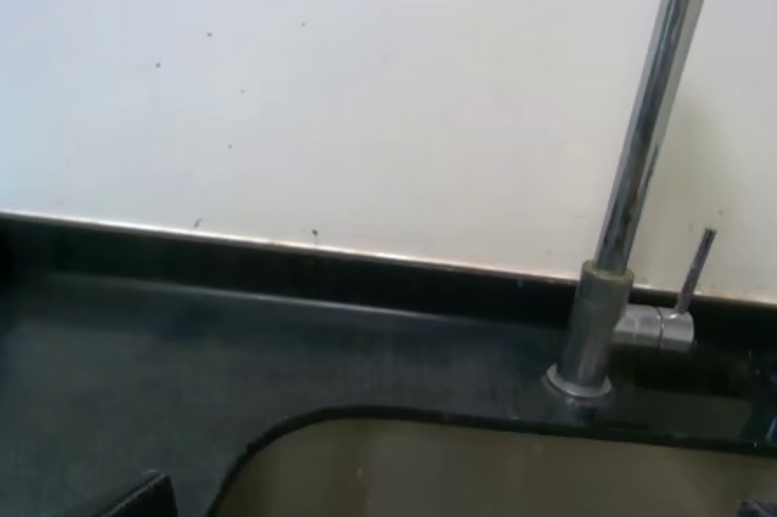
What lateral direction in this image must the faucet at (638,206) travel to become aligned with the gripper?
Left
Will the fingertips stop short of the faucet at (638,206) if the gripper is pushed forward 7.3 inches?
Yes
